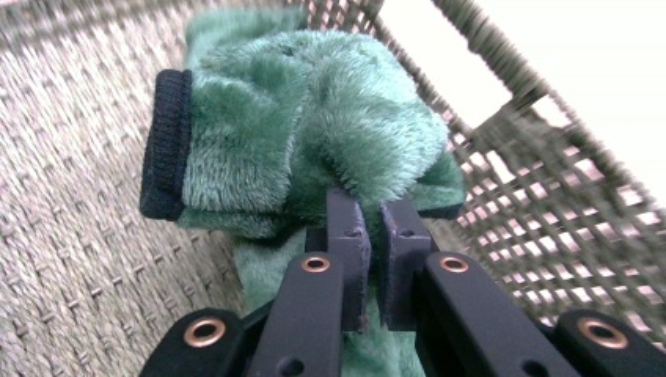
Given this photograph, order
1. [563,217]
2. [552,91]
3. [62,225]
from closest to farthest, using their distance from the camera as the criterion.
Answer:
[552,91] → [563,217] → [62,225]

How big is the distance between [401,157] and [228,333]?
0.206 ft

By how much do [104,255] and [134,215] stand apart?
0.02 m

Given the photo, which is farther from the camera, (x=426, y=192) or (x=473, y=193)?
(x=473, y=193)

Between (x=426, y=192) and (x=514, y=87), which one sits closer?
(x=426, y=192)

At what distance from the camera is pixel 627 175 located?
12.3 cm

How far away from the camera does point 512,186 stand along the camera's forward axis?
0.555 ft

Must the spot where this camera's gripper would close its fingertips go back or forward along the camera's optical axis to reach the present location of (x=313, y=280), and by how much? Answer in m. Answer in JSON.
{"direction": "back", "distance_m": 0.047}

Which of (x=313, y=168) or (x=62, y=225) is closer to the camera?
(x=313, y=168)

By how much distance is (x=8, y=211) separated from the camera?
17.5 centimetres

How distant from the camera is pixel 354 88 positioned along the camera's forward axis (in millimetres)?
104

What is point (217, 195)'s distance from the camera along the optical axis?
0.11 m

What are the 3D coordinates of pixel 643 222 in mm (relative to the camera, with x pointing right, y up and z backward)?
(118, -13, -128)

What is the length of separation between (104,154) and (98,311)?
8.7 centimetres

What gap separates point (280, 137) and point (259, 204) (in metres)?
0.02

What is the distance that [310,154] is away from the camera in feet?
0.36

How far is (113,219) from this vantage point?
0.606 feet

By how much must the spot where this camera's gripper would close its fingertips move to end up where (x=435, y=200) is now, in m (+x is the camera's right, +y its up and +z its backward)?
(0.026, 0.003, -0.004)

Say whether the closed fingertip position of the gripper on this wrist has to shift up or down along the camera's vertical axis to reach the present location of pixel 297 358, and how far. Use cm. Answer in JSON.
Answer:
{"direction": "down", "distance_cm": 1.7}

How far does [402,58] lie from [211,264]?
0.15 meters

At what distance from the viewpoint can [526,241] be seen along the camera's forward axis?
183 mm

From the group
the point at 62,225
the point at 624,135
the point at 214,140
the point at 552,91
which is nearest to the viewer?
the point at 214,140

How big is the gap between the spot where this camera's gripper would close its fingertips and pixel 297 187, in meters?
0.02

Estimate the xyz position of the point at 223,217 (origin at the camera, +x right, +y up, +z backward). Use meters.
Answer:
(-0.037, -0.010, -0.116)

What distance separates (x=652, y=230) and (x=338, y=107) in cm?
12.7

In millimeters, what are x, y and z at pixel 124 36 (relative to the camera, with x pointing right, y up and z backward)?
(-139, 102, -226)

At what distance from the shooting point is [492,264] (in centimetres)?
21.7
